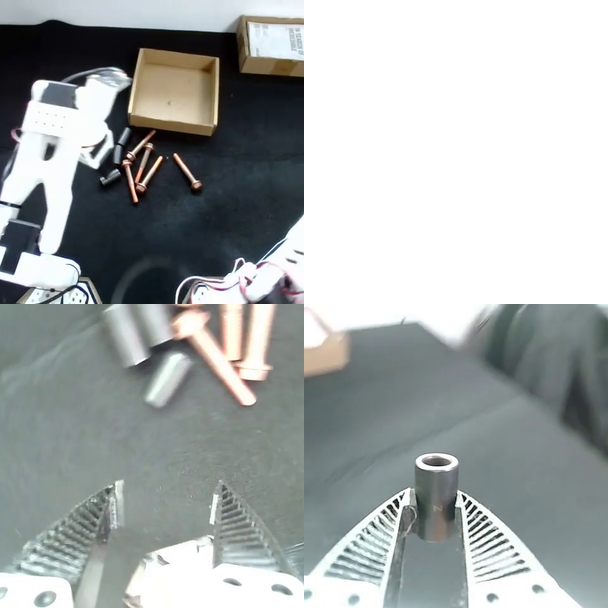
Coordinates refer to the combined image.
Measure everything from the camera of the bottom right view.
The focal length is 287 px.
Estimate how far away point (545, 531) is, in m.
0.36
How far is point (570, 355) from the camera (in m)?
0.66
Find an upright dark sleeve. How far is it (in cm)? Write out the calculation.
Pixel: (437, 478)
Edge pixels: (434, 541), (437, 453)
Size in the image = sqrt((437 - 434)^2 + (541 - 453)^2) = 88 px
Actual size ≈ 4.1 cm
Distance from the camera = focal length * actual size / size in the image = 287 * 4.1 / 88 = 13.4 cm
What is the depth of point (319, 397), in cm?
42.6
